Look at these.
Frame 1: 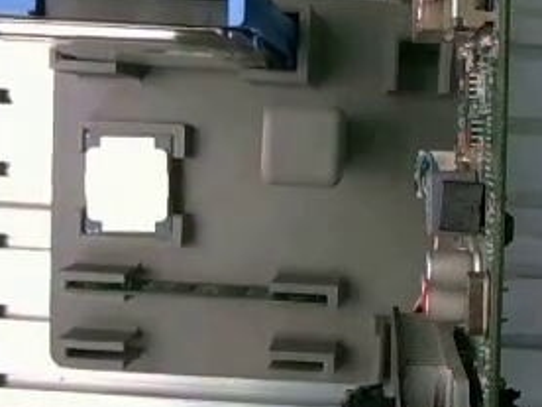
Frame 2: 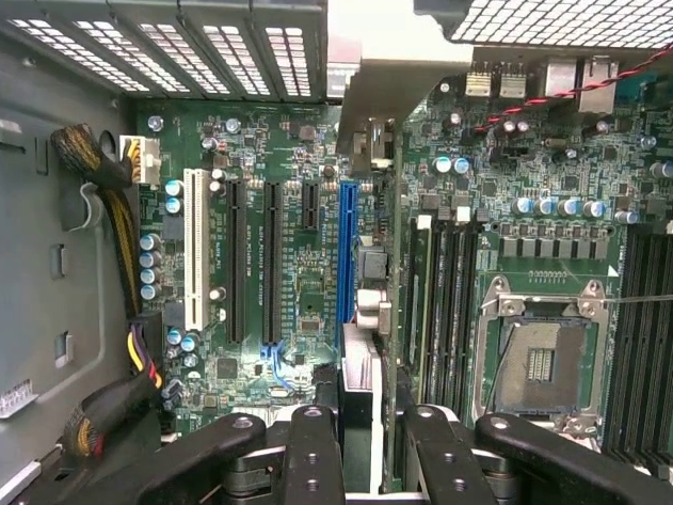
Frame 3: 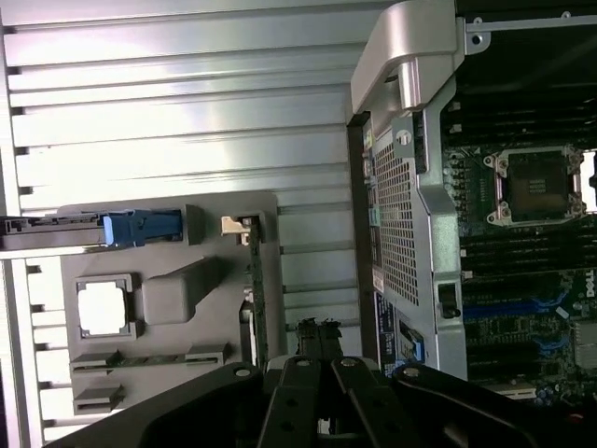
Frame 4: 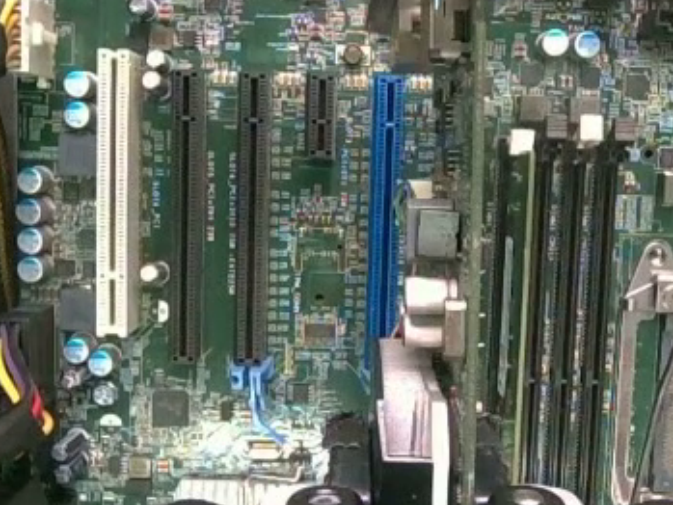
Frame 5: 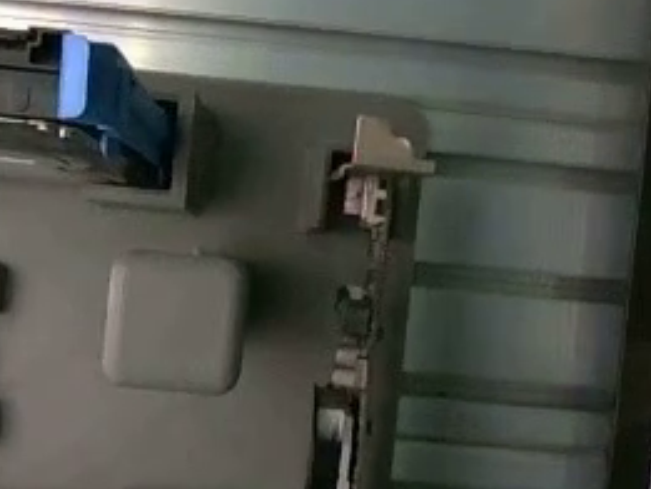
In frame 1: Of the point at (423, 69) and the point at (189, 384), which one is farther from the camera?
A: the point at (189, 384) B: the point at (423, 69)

A

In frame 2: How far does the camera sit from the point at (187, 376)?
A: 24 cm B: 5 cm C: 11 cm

A

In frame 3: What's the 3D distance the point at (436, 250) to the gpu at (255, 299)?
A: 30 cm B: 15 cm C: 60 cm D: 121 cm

B

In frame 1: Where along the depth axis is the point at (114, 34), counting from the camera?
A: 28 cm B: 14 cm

A

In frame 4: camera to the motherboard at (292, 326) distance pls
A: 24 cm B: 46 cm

A

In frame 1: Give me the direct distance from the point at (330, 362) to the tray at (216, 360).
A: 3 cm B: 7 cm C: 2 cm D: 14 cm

B

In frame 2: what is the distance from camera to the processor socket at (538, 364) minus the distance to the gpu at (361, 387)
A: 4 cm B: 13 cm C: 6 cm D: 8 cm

B

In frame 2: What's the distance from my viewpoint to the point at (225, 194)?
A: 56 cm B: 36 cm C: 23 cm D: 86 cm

C

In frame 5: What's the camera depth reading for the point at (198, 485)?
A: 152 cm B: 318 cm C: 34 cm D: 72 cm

C

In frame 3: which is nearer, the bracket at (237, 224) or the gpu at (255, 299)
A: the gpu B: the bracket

B

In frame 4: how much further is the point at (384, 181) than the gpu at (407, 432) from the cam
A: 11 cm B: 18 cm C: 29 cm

A

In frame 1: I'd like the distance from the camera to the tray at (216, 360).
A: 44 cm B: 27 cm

A

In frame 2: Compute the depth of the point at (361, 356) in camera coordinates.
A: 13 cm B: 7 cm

A

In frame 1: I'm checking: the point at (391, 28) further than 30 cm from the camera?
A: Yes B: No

A

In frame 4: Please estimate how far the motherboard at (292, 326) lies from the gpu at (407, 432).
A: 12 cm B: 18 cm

A

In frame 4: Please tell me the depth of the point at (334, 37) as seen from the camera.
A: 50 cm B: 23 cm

B

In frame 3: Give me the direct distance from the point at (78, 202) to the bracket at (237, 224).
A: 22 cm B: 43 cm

A

